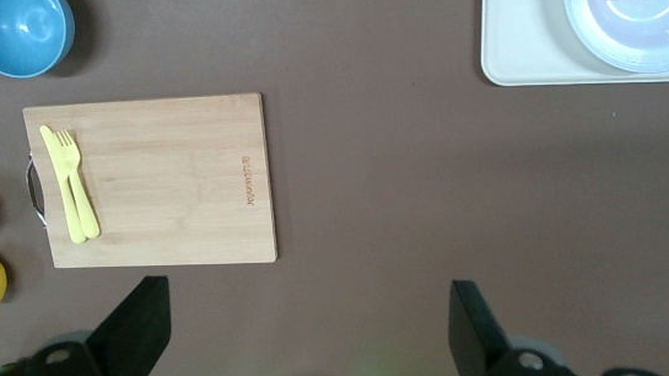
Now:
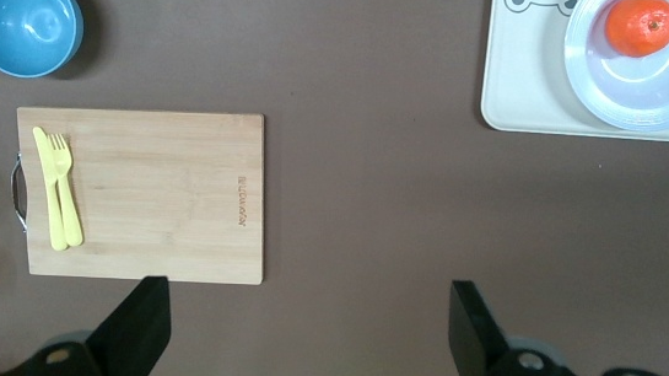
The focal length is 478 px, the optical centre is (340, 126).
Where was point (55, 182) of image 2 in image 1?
[67, 178]
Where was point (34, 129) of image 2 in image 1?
[41, 128]
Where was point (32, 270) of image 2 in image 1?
[57, 264]
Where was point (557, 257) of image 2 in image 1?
[576, 212]
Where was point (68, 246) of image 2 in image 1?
[86, 238]
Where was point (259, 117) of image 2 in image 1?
[256, 95]
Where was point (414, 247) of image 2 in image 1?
[425, 213]
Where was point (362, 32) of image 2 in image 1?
out of view
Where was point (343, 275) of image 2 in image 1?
[356, 247]
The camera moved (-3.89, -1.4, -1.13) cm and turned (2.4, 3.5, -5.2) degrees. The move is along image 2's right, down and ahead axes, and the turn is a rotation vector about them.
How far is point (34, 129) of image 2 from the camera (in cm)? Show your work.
Same point in image 1: (41, 128)
Lens distortion: small
Without the rotation = (41, 128) rotated by (-2.4, -3.5, 5.2) degrees = (-1, 119)
Parallax in x = -1 − 34 = -35 px
Pixels from centre = -1 − 340 = -341 px
Depth = (focal length × move right − pixels from centre × move ahead) / parallax = (478 × (-3.89) − (-341) × (-1.13)) / (-35) = (-1859.42 − 385.33) / (-35) = -2244.75 / (-35) = 64.1 cm
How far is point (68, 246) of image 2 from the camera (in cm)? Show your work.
Same point in image 1: (86, 238)
Lens distortion: small
Without the rotation = (86, 238) rotated by (-2.4, -3.5, 5.2) degrees = (34, 238)
Parallax in x = 34 − 68 = -34 px
Pixels from centre = 34 − 340 = -306 px
Depth = (focal length × move right − pixels from centre × move ahead) / parallax = (478 × (-3.89) − (-306) × (-1.13)) / (-34) = (-1859.42 − 345.78) / (-34) = -2205.2 / (-34) = 64.9 cm
